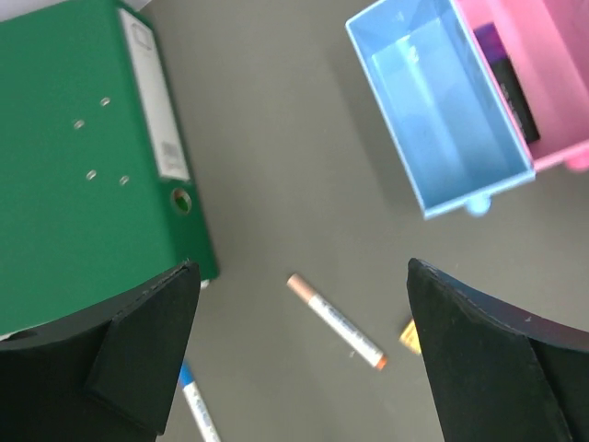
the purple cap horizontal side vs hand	Right.
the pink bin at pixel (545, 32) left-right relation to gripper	Right.
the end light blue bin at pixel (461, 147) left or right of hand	Right.
